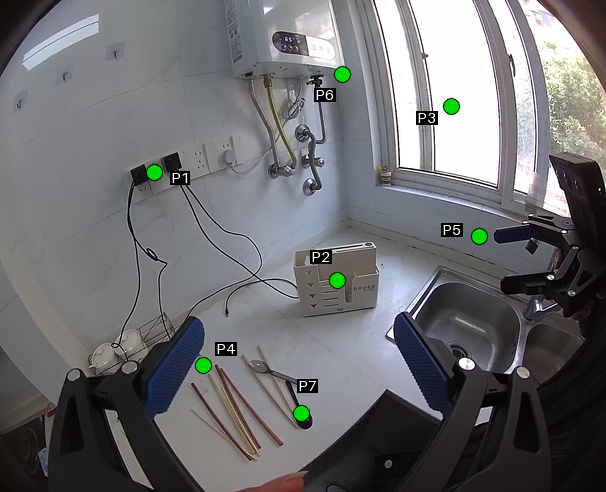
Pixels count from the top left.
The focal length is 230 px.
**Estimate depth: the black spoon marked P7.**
Around 0.384 meters

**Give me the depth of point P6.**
Around 0.719 meters

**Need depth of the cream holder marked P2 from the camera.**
Around 0.567 meters

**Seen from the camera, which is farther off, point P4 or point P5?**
Point P5

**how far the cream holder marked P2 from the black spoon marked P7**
Around 0.325 meters

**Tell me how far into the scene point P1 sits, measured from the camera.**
Around 0.488 meters

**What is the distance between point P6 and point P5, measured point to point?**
Around 0.801 meters

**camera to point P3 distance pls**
Around 0.592 meters

